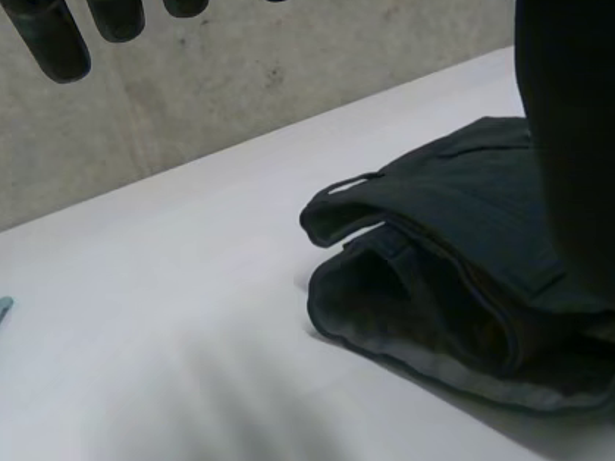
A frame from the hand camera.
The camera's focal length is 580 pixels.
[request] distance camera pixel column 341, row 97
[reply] 33.9 inches
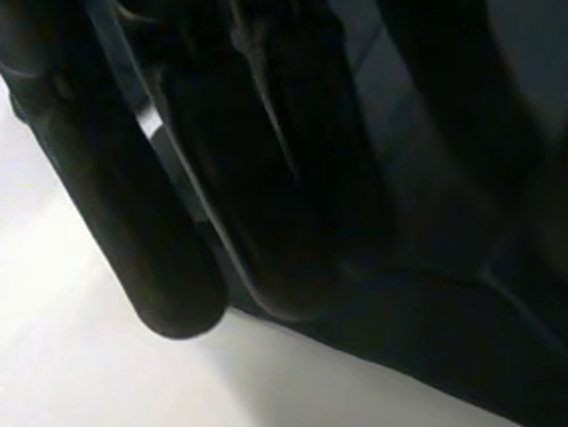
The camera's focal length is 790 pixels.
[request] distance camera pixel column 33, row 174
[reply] 13.0 inches
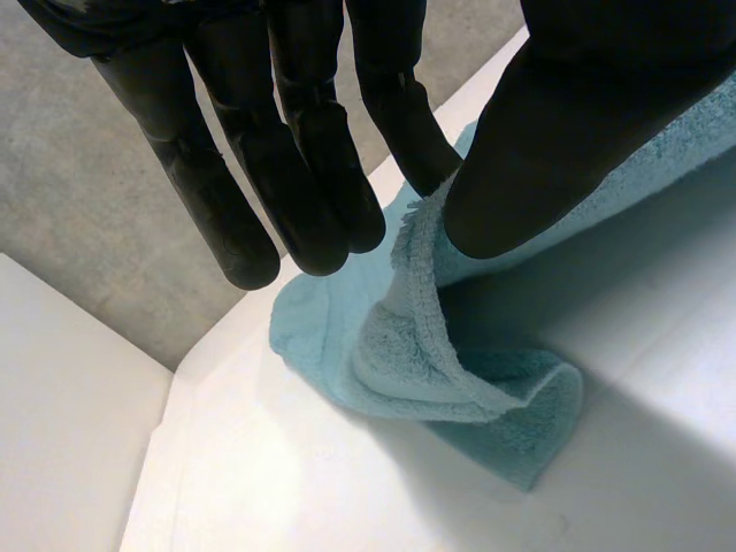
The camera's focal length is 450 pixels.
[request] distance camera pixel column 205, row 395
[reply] 19.7 inches
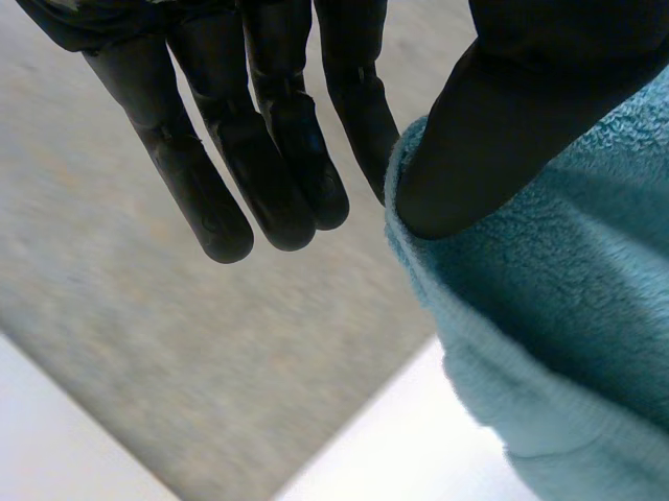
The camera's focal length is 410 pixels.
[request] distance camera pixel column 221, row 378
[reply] 25.8 inches
